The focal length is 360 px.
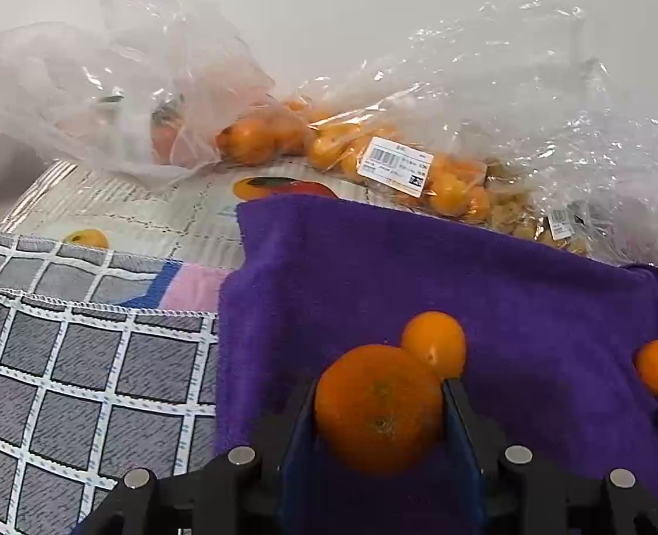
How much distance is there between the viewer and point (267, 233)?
0.185 m

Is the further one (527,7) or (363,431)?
(527,7)

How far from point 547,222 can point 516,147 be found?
0.076 meters

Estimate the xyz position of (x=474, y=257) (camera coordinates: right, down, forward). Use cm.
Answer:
(9.4, -0.7, 22.1)

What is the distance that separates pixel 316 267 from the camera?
18.4 cm

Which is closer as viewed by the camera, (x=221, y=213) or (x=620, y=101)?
(x=221, y=213)

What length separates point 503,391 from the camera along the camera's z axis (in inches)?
6.65

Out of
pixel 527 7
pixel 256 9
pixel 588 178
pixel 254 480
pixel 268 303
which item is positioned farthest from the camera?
pixel 256 9

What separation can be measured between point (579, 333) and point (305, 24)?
36.4 cm

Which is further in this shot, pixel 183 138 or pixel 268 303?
pixel 183 138

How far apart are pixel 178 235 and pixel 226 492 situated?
0.606 feet

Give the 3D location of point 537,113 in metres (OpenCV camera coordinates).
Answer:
(0.188, -0.149, 0.273)

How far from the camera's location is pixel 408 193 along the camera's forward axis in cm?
27.9

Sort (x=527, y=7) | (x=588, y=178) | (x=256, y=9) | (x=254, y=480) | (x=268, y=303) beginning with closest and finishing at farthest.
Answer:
(x=254, y=480), (x=268, y=303), (x=527, y=7), (x=588, y=178), (x=256, y=9)

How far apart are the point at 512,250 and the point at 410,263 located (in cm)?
7.7

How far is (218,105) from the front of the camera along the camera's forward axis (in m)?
0.233

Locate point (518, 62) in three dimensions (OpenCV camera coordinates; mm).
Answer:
(158, -186, 248)

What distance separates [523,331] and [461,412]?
0.147 meters

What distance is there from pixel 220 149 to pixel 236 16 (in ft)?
0.507

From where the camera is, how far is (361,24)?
28.8cm

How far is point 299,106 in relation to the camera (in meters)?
0.312

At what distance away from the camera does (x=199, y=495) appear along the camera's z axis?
61 mm

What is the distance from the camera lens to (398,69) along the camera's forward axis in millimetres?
268
